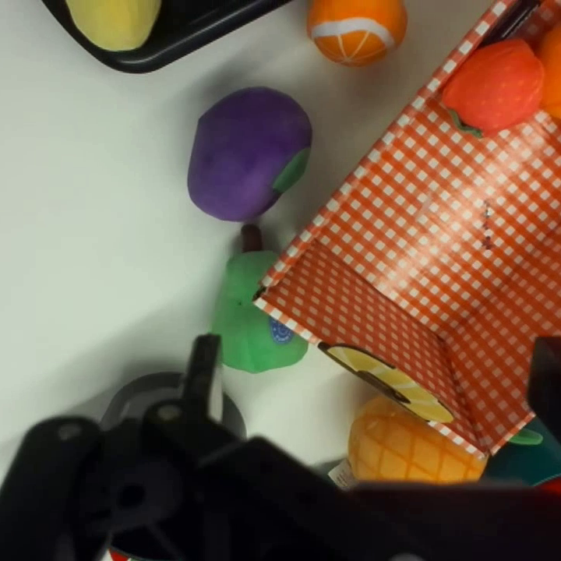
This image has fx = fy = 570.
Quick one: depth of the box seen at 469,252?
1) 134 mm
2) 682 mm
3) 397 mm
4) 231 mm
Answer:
3
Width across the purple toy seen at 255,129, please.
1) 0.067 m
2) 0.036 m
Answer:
1
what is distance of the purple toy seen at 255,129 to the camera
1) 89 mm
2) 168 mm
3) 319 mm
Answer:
3
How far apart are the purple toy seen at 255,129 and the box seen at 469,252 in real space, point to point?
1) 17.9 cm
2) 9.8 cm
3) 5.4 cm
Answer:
1
